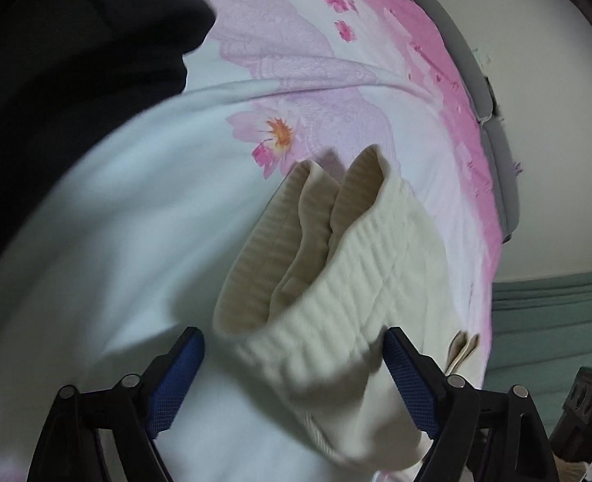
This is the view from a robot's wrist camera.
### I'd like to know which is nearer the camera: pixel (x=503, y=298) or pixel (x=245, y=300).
Going with pixel (x=245, y=300).

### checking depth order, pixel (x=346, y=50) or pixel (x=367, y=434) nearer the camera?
The closer one is pixel (x=367, y=434).

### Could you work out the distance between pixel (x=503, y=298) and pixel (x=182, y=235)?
They're about 2.50 m apart.

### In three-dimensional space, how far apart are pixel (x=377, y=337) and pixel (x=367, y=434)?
About 0.06 m.

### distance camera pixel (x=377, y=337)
Maybe 0.11 m.

